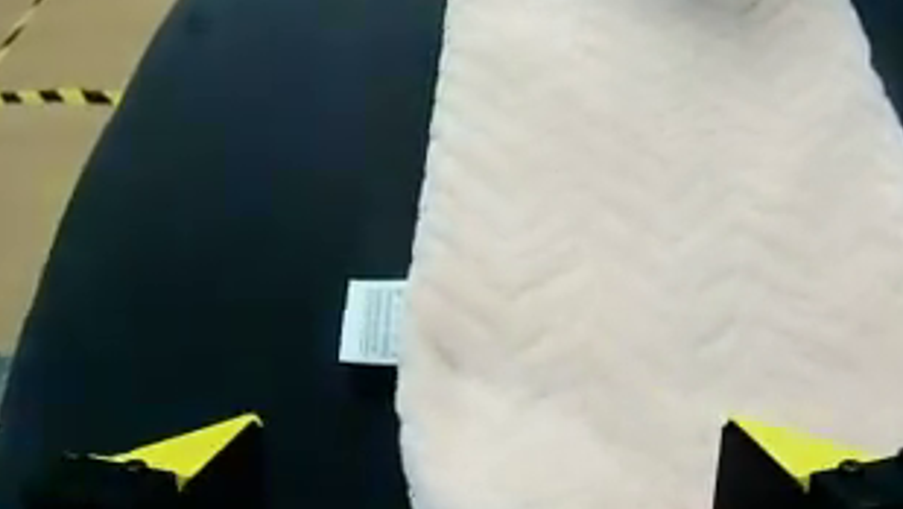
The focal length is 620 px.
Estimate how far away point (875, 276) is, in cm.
16.5
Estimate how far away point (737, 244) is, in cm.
18.1
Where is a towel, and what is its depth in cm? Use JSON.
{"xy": [676, 235], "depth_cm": 18.7}
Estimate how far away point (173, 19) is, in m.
0.291
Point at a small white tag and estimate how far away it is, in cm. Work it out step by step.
Position in the image: (372, 317)
Edge pixels: (366, 365), (376, 280)
Span in pixels = √((376 - 366)² + (365 - 280)²) = 86 px
Actual span ≈ 2.8 cm
Distance = focal length × actual span / span in pixels = 620 × 2.8 / 86 = 20.2 cm
